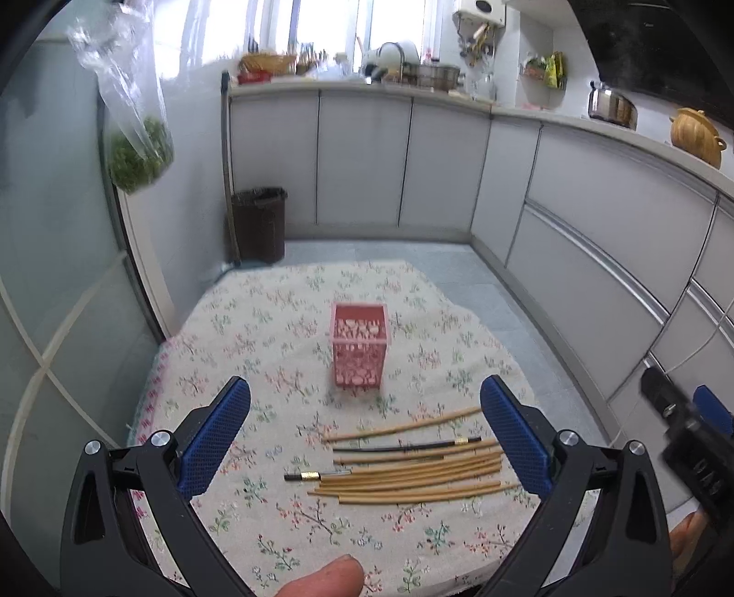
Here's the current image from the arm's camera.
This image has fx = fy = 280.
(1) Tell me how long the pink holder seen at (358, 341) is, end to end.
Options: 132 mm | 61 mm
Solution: 132 mm
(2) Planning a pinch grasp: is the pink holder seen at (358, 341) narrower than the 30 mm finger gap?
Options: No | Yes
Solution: No
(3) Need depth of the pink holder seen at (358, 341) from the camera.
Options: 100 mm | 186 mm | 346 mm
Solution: 346 mm
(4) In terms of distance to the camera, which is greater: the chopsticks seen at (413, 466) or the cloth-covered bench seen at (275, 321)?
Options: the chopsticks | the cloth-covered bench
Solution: the cloth-covered bench
